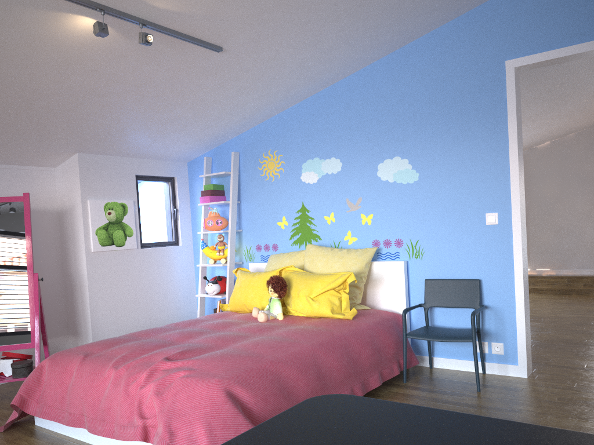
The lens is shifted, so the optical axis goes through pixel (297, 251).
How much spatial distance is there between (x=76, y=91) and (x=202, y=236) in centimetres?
192

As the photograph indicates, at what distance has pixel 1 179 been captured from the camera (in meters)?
4.15

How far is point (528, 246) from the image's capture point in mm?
9492

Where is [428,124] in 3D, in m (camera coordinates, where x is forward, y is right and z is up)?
(3.75, 0.96, 0.92)

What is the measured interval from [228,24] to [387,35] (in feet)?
3.99

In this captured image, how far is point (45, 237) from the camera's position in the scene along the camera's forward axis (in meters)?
4.43

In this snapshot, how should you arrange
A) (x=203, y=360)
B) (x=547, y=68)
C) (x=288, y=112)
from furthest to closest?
(x=547, y=68) → (x=288, y=112) → (x=203, y=360)

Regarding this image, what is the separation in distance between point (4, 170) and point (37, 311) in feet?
4.20

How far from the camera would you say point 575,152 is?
29.3 ft

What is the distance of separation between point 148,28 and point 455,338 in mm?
2611

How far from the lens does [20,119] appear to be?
3473 mm

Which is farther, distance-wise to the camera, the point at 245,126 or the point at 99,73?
the point at 245,126

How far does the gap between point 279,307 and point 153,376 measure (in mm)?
1253

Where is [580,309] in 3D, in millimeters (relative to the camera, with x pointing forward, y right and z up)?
(7252, 4009, -833)

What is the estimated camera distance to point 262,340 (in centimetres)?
294

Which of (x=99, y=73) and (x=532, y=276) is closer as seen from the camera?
(x=99, y=73)

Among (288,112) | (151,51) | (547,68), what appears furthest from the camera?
(547,68)

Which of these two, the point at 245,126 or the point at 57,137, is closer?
the point at 57,137

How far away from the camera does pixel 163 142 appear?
4554 millimetres

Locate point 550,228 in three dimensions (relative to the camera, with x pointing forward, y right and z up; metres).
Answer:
(9.26, 4.56, 0.41)

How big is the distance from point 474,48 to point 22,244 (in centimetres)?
350

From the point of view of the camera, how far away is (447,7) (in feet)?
11.2

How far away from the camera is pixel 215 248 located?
4803mm
